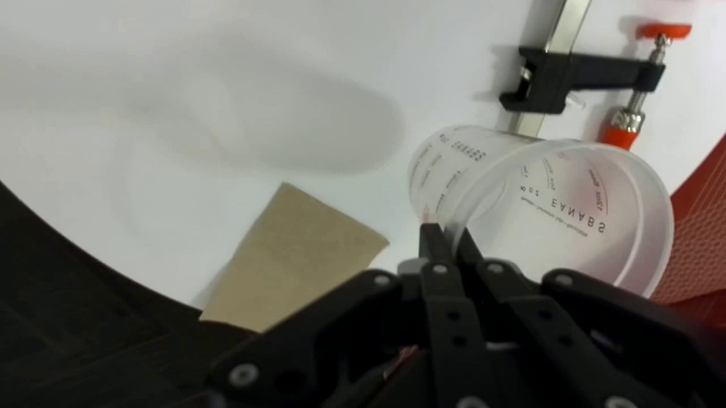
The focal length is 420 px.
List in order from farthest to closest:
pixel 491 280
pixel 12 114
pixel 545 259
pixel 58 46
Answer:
pixel 12 114, pixel 58 46, pixel 545 259, pixel 491 280

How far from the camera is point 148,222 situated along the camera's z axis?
1.137ft

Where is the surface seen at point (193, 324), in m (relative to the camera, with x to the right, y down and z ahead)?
(-0.598, 0.408, 1.431)

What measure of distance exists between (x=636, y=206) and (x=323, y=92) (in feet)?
0.686

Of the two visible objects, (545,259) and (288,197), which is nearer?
(545,259)

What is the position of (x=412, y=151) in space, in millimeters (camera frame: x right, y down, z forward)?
(36, -43, 326)

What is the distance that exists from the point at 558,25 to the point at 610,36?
0.145ft

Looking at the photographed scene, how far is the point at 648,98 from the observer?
31.5 cm

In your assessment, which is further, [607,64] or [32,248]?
[32,248]

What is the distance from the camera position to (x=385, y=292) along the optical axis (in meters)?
0.115

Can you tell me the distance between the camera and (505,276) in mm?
124

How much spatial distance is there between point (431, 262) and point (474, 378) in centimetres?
5.8

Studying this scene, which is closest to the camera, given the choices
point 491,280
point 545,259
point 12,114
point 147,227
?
point 491,280

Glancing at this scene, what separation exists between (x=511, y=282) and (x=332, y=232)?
0.250m

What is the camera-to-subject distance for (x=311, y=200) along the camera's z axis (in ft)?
1.124

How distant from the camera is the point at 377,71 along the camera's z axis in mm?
293

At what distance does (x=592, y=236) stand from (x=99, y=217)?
0.355 m

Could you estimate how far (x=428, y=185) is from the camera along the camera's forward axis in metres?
0.192

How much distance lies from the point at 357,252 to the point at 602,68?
0.234 m

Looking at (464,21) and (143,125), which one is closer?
(464,21)

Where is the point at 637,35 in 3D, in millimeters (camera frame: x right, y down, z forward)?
(188, -119, 290)

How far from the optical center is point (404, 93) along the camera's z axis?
0.991ft

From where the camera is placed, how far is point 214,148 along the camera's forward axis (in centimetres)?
31.5
